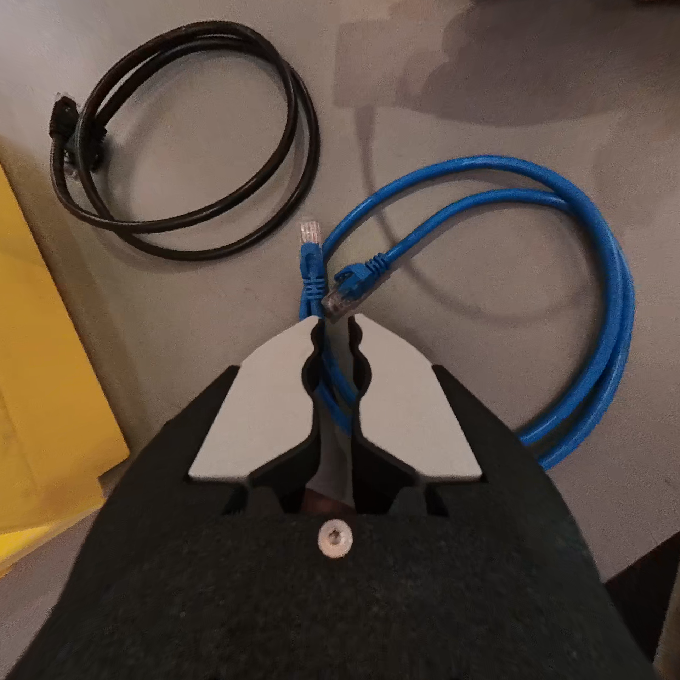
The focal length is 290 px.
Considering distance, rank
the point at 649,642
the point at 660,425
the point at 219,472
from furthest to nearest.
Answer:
the point at 649,642 → the point at 660,425 → the point at 219,472

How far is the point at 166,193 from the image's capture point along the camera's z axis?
0.589 ft

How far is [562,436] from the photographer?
0.434 ft

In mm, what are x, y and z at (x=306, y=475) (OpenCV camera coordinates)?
(-8, 35, 73)

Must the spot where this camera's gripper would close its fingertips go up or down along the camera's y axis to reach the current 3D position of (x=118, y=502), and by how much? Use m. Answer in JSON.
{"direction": "down", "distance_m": 0.043}

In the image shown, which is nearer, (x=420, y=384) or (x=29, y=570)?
(x=420, y=384)

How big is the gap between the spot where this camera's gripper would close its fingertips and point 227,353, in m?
0.07

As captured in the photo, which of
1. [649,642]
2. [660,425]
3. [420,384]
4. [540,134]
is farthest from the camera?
[649,642]

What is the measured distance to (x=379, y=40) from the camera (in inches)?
6.76

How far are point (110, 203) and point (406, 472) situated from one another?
23.5 centimetres

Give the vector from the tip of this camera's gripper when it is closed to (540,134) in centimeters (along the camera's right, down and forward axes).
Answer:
(10.8, -9.9, 0.8)

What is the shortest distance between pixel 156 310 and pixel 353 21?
0.21 meters

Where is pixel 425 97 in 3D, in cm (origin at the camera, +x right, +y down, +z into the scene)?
(4.9, -13.9, 16.3)

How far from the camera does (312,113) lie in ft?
0.54

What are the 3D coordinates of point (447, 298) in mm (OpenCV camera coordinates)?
(56, -22, 148)

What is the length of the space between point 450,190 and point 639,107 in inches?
3.97

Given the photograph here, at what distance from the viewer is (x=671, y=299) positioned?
133 mm

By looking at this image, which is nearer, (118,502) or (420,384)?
(118,502)

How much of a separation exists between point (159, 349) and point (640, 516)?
0.825 feet

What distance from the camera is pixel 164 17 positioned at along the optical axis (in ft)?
0.64

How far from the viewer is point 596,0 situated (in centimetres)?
15.5

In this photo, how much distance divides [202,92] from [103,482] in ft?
0.81

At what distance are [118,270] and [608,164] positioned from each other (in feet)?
0.92

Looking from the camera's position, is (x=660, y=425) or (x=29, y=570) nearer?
(x=660, y=425)

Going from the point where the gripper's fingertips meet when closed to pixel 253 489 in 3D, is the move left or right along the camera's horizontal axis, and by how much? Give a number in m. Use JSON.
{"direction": "left", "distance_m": 0.017}

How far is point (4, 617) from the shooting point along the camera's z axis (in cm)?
16.0

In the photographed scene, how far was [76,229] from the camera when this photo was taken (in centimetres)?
18.6
